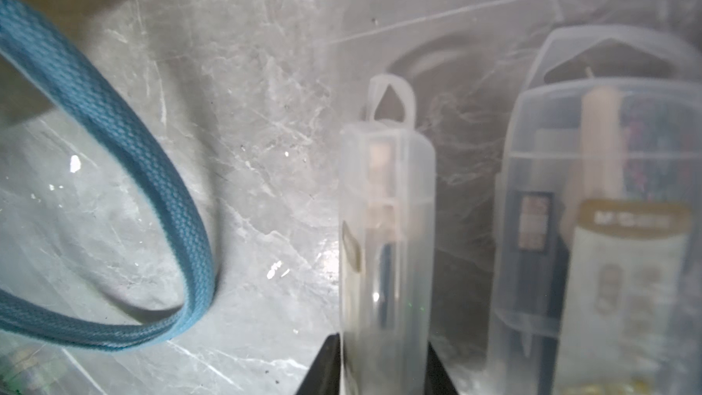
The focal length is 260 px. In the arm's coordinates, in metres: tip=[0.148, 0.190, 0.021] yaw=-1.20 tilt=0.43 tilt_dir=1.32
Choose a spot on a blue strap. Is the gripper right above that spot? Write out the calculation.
Blue strap: pixel (146, 183)
Where the gripper would land: (378, 324)
Error right in the picture ~ -0.082 m
Error up in the picture ~ 0.054 m
Picture right, in the arm's axes = (cos(yaw), sin(yaw)) = (cos(-1.20), sin(-1.20)) = (0.362, -0.932)
Picture up, in the arm's axes = (-sin(yaw), cos(yaw)) = (0.932, 0.362)
Move = error right * picture right + error up * picture up = -0.082 * (0.362, -0.932) + 0.054 * (0.932, 0.362) = (0.021, 0.096) m
New position = tip + move = (0.148, 0.190) + (0.021, 0.096) = (0.169, 0.286) m
Length of the move = sqrt(0.021**2 + 0.096**2) = 0.098 m
Lined up (within 0.02 m)? 0.098 >= 0.02, so no
